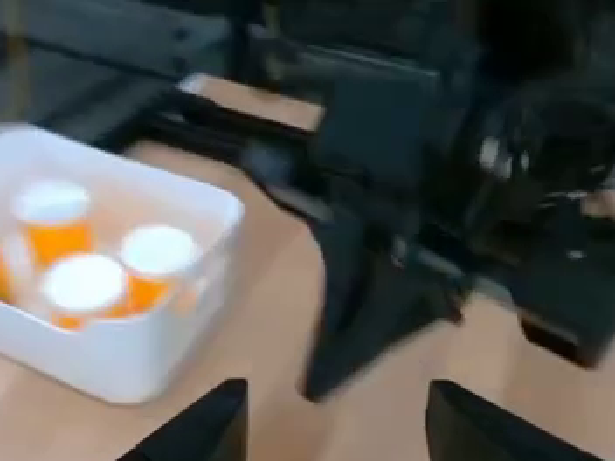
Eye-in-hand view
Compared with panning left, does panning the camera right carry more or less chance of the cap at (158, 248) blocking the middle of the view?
less
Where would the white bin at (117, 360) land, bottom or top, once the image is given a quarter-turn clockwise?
top
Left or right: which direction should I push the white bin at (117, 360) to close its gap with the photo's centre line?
right
